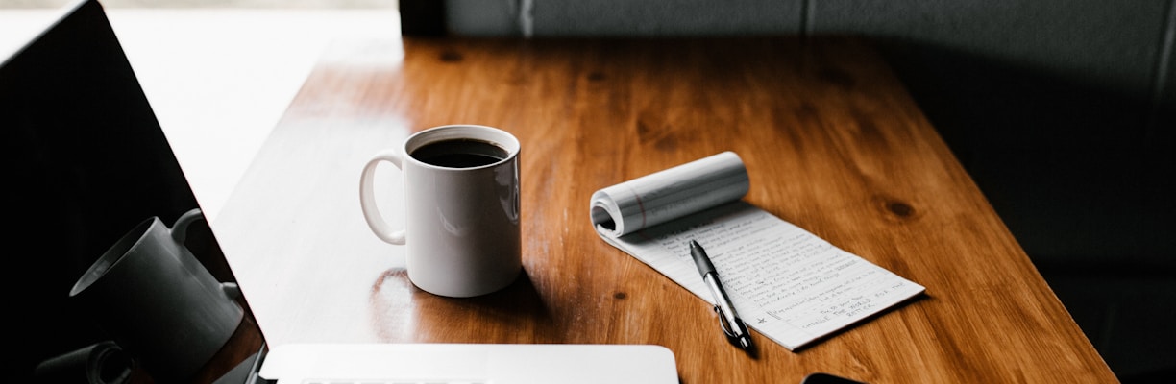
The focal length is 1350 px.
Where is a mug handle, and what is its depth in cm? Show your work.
Location: (371, 199)
Endpoints: (376, 154), (382, 240)
Apparent size = √((382 - 376)² + (240 - 154)²) = 86 px
Real size ≈ 6.0 cm
Depth = focal length × real size / apparent size = 1350 × 6.0 / 86 = 94.2 cm
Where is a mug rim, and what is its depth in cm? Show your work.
Location: (461, 132)
Endpoints: (401, 145), (518, 142)
Apparent size = √((518 - 401)² + (145 - 142)²) = 117 px
Real size ≈ 8.0 cm
Depth = focal length × real size / apparent size = 1350 × 8.0 / 117 = 92.3 cm
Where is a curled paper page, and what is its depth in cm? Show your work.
Location: (668, 194)
Endpoints: (592, 219), (746, 170)
Apparent size = √((746 - 592)² + (219 - 170)²) = 162 px
Real size ≈ 12.5 cm
Depth = focal length × real size / apparent size = 1350 × 12.5 / 162 = 104.2 cm
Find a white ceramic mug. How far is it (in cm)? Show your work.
Location: (454, 209)
Endpoints: (436, 127), (472, 295)
Apparent size = √((472 - 436)² + (295 - 127)²) = 172 px
Real size ≈ 11.5 cm
Depth = focal length × real size / apparent size = 1350 × 11.5 / 172 = 90.3 cm
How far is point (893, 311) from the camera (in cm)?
92.2
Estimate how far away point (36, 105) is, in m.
0.702
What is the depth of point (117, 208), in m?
0.755
